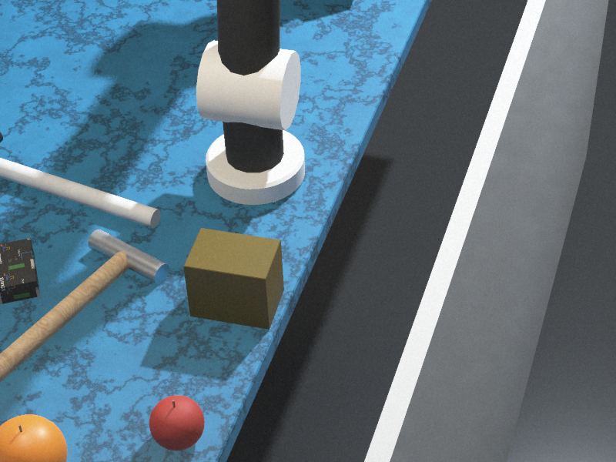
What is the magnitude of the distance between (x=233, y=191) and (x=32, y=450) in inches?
19.07

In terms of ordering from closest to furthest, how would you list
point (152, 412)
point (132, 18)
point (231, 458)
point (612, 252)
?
point (152, 412)
point (132, 18)
point (231, 458)
point (612, 252)

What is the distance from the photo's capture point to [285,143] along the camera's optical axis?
1772mm

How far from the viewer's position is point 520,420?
246.2 centimetres

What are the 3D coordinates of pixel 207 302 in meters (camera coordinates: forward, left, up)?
(1.571, 0.118, -0.084)

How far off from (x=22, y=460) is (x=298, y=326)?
1.313m

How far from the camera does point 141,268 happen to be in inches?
64.22

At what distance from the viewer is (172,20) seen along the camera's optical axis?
2.052m

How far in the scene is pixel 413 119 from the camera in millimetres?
3115

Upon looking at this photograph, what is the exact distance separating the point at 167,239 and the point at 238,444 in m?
0.839

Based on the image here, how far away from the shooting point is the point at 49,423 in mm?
1405

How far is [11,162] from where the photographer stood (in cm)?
178.1

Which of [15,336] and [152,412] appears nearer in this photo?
[152,412]

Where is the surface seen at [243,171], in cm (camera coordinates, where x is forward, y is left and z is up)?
(173.3, 8.3, 7.7)

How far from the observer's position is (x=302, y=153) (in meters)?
1.760

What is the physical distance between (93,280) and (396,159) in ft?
4.891

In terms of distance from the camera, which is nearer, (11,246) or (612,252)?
(11,246)
